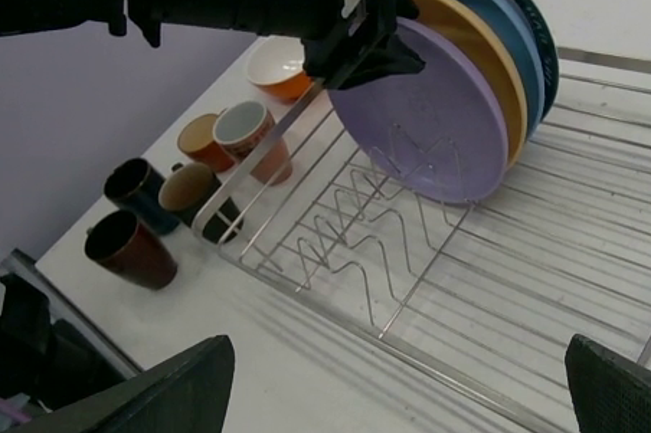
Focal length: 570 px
Operator: Pretend the robot grabs the dish rack at pixel (592, 238) and brings it to the yellow plate at pixel (444, 15). Does the gripper carry it left or right in the frame?
(A) left
(B) right
Robot: A
Operator: For the lavender plate at pixel (432, 127) to end up at the dish rack at pixel (592, 238), does it shift right or left?
(A) left
(B) right
Robot: B
Operator: If the robot picked up the dish rack at pixel (592, 238) and carried it over to the lavender plate at pixel (432, 127), would it move up or down in the image?
(A) down
(B) up
Robot: B
Operator: The yellow plate at pixel (444, 15) doesn't move. Which direction in the frame, up or down, does the lavender plate at pixel (432, 127) have to travel to reach it?
(A) down
(B) up
Robot: B
